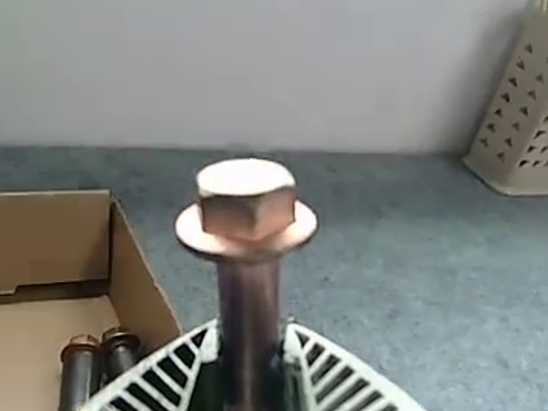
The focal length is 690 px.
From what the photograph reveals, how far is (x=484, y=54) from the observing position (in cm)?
63.9

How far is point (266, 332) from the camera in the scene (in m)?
0.12

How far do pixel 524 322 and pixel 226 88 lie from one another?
0.28m

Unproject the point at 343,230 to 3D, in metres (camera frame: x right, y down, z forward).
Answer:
(0.052, 0.019, 0.519)

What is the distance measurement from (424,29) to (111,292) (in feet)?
1.18

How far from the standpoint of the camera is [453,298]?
1.596 ft

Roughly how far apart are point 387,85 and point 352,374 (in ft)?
1.72

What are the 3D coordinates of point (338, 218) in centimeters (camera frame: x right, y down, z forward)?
(5.0, 1.0, 53.2)

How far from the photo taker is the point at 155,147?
1.782 feet

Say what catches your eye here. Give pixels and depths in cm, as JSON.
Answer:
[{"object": "upright copper bolt", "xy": [247, 282], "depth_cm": 11.0}]

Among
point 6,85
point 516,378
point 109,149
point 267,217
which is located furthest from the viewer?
point 109,149

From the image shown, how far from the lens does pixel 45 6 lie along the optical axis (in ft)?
1.47

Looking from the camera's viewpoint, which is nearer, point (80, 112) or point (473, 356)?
point (473, 356)

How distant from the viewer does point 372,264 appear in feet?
1.61

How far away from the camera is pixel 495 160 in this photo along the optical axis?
65.6 cm

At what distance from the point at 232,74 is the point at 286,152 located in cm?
9.5

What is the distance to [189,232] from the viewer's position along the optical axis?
10.9cm

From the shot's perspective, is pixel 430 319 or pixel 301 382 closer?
pixel 301 382
